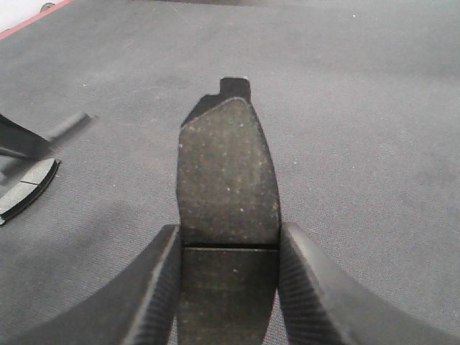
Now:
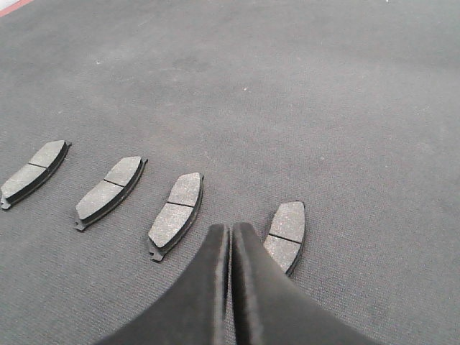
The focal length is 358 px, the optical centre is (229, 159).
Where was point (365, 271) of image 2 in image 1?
[334, 261]
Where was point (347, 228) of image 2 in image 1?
[318, 224]
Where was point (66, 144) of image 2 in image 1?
[56, 162]
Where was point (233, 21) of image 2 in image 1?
[211, 41]
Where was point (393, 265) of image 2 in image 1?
[359, 254]
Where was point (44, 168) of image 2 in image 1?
[35, 185]
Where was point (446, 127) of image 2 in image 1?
[407, 129]
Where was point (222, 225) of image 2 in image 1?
moved
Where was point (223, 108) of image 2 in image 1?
hidden
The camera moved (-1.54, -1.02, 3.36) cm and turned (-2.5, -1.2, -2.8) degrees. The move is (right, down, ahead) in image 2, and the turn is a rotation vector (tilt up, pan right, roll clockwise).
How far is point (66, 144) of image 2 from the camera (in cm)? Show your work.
In image 1: (56, 162)
Lens distortion: small
Corrected for the turn = (56, 162) rotated by (2.5, 1.2, 2.8) degrees = (65, 138)
Disparity in y = 138 - 144 = -6 px, too small to triangulate
Depth by eye ≈ 47.3 cm
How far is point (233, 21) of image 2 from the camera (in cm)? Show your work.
In image 1: (211, 41)
Lens distortion: small
Corrected for the turn = (211, 41) rotated by (2.5, 1.2, 2.8) degrees = (225, 23)
Disparity in x = 225 - 233 = -8 px, too small to triangulate
Depth by eye ≈ 72.3 cm
